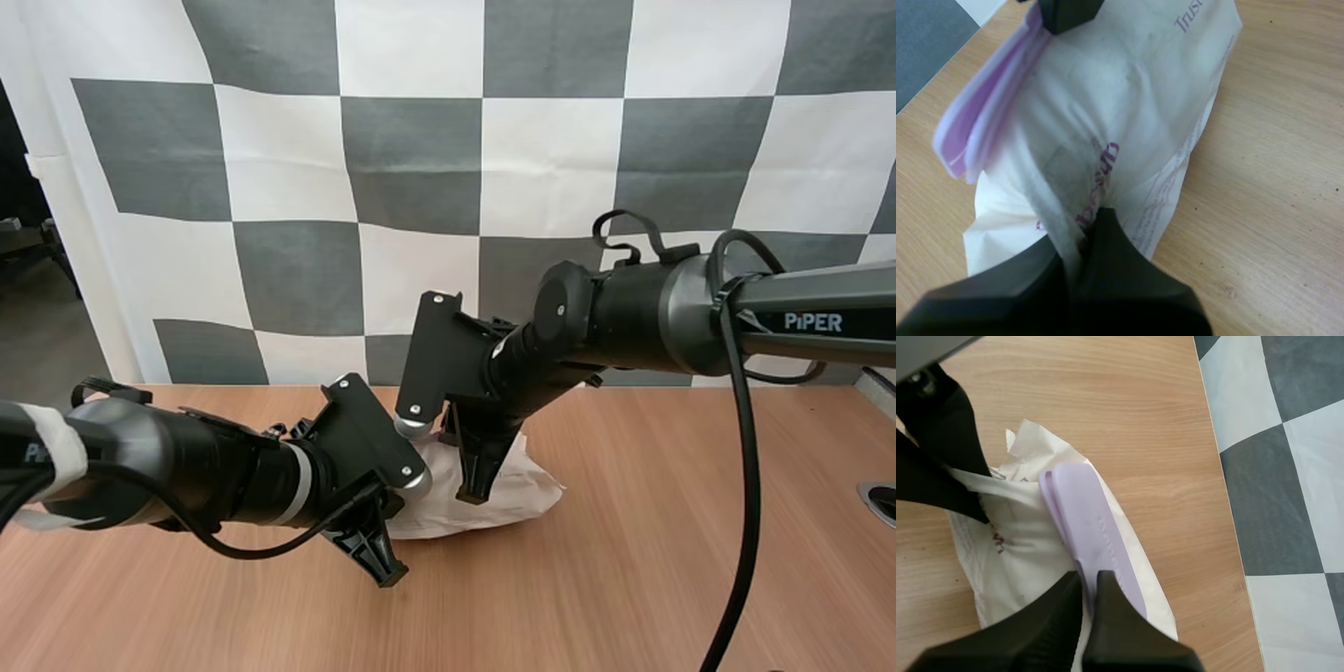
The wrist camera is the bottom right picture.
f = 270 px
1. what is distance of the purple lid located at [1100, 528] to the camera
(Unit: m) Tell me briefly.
The camera is separated from the purple lid located at [1100, 528] by 0.129 m.
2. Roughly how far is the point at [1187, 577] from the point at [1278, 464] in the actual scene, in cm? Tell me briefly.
The estimated distance from the point at [1278, 464] to the point at [1187, 577] is 15.5 cm.
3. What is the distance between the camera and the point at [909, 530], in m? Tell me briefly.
Along the camera's viewing axis, the point at [909, 530] is 0.187 m out.
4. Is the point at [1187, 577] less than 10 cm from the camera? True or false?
false
